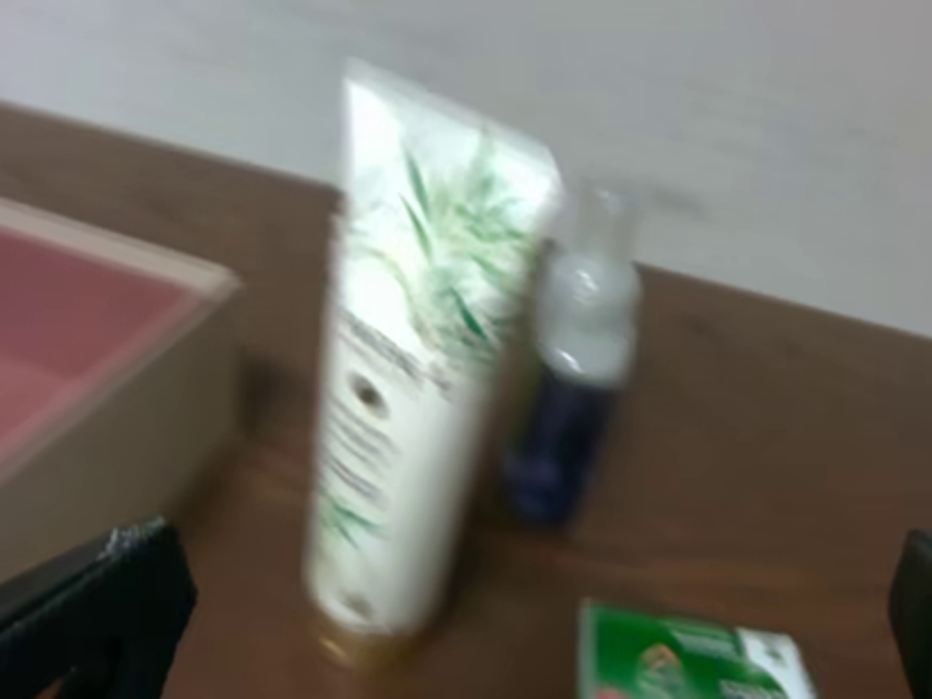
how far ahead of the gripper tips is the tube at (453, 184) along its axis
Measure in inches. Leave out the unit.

4.4

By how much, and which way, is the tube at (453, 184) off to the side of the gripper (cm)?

left 2.0

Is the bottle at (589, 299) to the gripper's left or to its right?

right

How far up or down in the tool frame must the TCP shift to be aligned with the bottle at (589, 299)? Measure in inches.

down 2.0

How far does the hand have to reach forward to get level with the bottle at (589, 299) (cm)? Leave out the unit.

20.9

